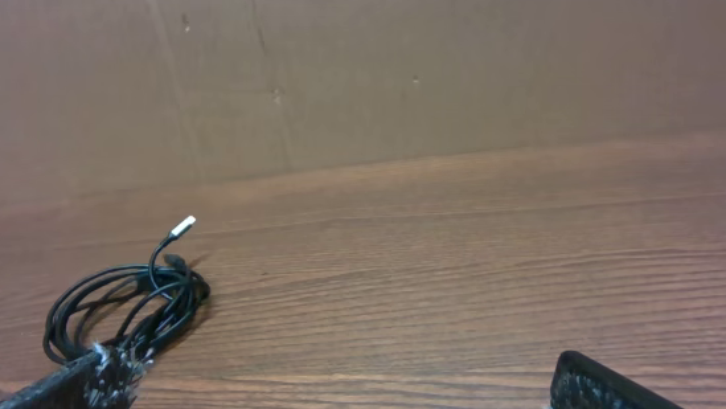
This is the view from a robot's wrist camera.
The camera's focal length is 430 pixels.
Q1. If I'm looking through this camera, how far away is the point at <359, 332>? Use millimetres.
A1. 341

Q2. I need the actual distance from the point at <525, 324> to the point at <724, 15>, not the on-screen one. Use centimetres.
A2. 47.1

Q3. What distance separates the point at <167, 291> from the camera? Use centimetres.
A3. 40.3

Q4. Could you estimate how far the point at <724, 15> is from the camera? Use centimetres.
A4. 51.9

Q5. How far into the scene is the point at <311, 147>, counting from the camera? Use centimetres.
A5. 63.1

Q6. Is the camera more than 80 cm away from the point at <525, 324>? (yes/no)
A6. No.

